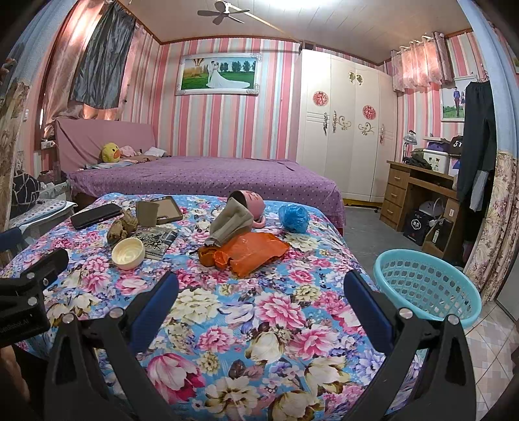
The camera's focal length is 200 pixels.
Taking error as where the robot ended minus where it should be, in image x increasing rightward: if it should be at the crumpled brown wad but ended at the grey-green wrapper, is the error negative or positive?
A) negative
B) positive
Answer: B) positive
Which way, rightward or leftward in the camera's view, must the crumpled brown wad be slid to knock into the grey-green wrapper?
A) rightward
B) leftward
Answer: A) rightward
